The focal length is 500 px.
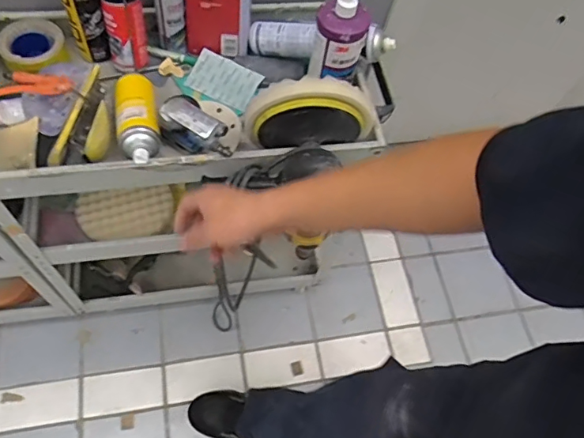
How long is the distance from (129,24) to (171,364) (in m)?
0.87

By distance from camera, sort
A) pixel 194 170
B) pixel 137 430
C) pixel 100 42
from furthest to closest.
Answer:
pixel 137 430 > pixel 100 42 > pixel 194 170

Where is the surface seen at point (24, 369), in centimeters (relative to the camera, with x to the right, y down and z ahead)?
(-70.2, 39.3, 130.0)

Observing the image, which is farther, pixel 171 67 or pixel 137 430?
pixel 137 430

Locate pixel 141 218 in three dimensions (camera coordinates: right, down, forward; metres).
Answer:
(-0.322, -0.002, 1.053)

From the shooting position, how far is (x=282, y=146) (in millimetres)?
807

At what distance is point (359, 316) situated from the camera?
1445mm

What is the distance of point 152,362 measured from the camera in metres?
1.33

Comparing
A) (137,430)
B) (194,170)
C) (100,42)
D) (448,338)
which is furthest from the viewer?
(448,338)

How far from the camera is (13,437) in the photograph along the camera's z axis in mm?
1220

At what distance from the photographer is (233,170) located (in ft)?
2.61

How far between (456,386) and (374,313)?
3.114 feet

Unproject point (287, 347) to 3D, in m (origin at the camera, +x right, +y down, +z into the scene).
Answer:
(-0.014, 0.355, 1.392)

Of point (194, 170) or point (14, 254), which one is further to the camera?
point (14, 254)

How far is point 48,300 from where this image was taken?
1182mm

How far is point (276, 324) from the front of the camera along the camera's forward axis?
4.605ft

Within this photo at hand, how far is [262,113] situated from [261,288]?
0.74 metres

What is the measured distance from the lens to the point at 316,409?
0.71 metres

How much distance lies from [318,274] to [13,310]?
0.80 meters

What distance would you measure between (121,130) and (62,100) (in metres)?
0.17

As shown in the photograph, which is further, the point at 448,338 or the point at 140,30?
the point at 448,338

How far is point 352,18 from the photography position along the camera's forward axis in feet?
2.43

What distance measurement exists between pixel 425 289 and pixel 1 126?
3.861ft
